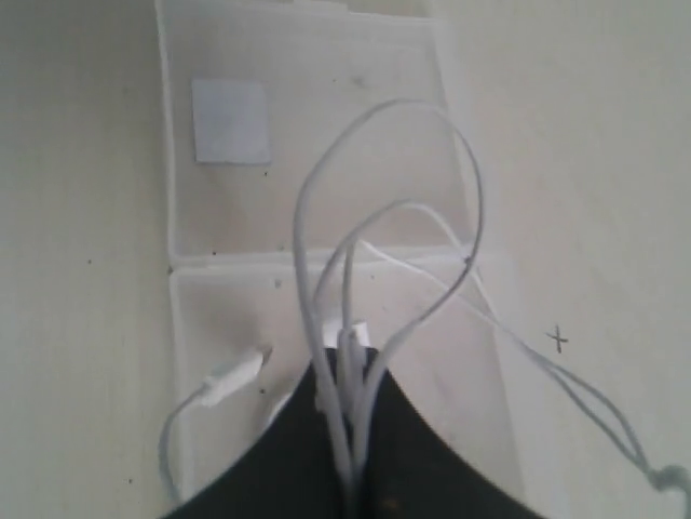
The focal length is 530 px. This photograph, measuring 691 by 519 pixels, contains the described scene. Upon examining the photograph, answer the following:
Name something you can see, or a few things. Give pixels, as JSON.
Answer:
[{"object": "thin white earphone cable", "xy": [299, 216]}]

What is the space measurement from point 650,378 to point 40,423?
0.671 ft

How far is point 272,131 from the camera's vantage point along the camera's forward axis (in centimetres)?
18.3

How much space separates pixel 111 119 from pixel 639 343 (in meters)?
0.205

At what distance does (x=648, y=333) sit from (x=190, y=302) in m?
0.173

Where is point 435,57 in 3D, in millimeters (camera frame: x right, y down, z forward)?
(37, -73, 216)

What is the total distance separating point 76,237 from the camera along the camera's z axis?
0.504 feet

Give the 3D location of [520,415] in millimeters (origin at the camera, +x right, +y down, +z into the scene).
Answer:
(60, 59, 181)

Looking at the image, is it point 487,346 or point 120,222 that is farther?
point 487,346

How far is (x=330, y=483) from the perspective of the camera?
6.8 cm

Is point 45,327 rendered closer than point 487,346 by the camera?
Yes

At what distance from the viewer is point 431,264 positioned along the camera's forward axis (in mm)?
187

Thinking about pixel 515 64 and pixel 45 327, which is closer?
pixel 45 327

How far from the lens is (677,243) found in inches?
8.98

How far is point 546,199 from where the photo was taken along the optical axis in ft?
0.696

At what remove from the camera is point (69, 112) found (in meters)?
0.164

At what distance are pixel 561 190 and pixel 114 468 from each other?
18.4 centimetres

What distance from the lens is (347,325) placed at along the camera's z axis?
0.153 m
